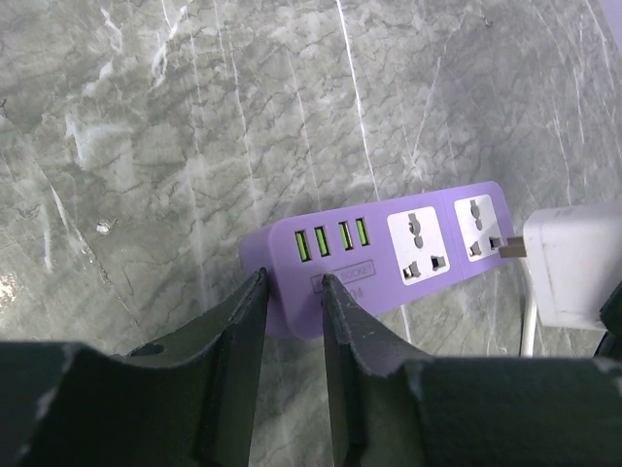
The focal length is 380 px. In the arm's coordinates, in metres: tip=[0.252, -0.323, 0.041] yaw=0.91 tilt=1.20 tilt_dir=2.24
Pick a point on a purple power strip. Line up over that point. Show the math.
Purple power strip: at (374, 282)
Where the gripper would land: (294, 281)
Error right in the image ~ 0.038 m
Error up in the image ~ 0.002 m
Image right, in the arm's axes = (cos(yaw), sin(yaw)) = (cos(0.91), sin(0.91)) = (0.614, 0.790)
Image up, in the arm's axes = (-sin(yaw), cos(yaw)) = (-0.790, 0.614)
Move = error right * image right + error up * image up = 0.038 * (0.614, 0.790) + 0.002 * (-0.790, 0.614) = (0.022, 0.031) m
New position = tip + move = (0.252, -0.323) + (0.022, 0.031) = (0.274, -0.292) m
Length of the move = sqrt(0.022**2 + 0.031**2) = 0.038 m
Lined up to begin with (within 0.02 m)? 0.038 >= 0.02, so no
